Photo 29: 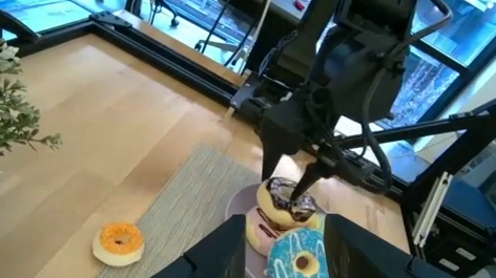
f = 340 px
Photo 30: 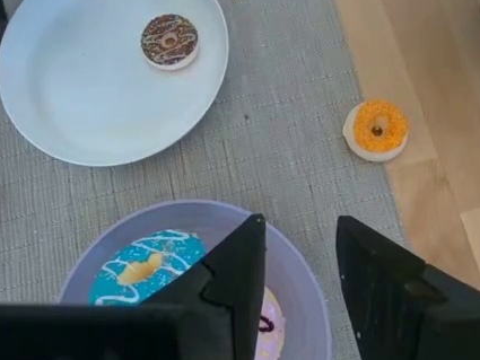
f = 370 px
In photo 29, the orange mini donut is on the left.
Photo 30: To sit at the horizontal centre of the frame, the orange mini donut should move left.
